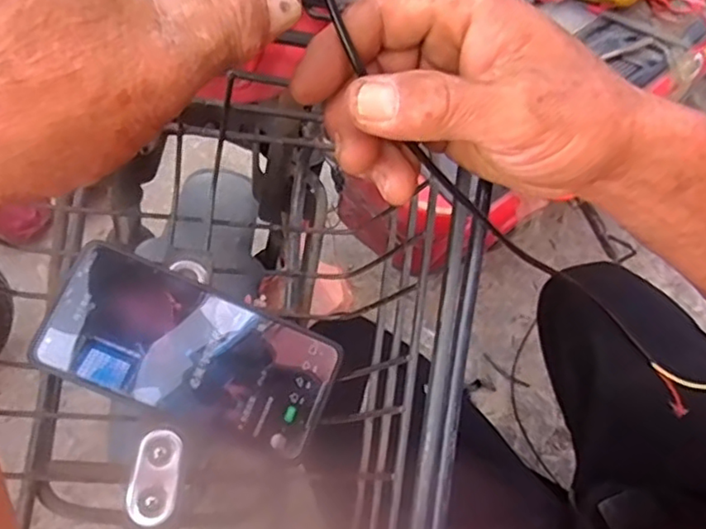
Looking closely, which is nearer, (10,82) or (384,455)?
(10,82)

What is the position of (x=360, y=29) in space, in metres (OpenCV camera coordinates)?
(0.003, -0.089, 0.235)

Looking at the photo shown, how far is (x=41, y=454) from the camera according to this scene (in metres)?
0.34

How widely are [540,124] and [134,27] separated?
0.452ft

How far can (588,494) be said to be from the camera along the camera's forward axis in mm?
543

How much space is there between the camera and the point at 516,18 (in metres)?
0.23

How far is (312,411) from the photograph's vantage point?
0.36m

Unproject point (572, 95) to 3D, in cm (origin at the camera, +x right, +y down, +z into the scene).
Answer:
(7.9, -6.1, 22.3)

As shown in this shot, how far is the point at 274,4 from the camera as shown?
18.9 centimetres

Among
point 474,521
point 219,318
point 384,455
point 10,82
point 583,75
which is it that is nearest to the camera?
point 10,82

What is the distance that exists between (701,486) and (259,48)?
19.03 inches

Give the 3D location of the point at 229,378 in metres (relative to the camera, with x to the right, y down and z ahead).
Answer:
(-0.071, 0.065, 0.356)

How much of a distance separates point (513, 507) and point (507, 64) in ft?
1.27

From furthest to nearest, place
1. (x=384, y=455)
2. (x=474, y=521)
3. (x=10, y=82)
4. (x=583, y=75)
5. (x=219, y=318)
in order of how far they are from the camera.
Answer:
(x=474, y=521) > (x=219, y=318) > (x=384, y=455) > (x=583, y=75) > (x=10, y=82)

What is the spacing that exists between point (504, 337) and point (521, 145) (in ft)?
2.62

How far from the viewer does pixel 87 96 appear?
140 millimetres

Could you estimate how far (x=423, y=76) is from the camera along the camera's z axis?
0.22m

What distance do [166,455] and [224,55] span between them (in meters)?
0.25

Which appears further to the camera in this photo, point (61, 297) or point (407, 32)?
point (61, 297)

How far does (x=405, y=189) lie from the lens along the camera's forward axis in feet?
0.82

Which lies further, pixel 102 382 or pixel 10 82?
pixel 102 382

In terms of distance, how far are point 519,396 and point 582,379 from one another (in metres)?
0.34

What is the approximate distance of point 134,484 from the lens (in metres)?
0.34
